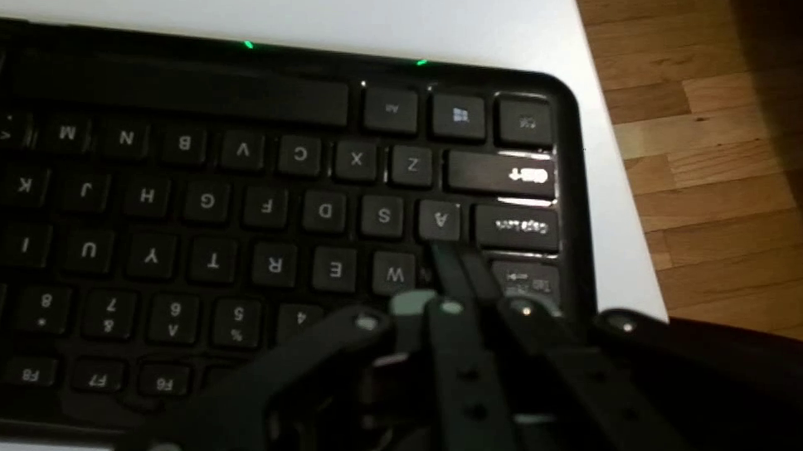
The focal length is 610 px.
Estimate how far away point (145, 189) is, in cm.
19.6
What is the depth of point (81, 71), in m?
0.21
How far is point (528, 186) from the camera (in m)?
0.21
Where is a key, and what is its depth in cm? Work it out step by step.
Location: (215, 260)
Edge pixels: (190, 258), (236, 263)
Size in pixels = sqrt((236 - 190)**2 + (263 - 258)**2) = 46 px
Real size ~ 1.4 cm
Depth = focal length * real size / size in pixels = 610 * 1.4 / 46 = 18.6 cm
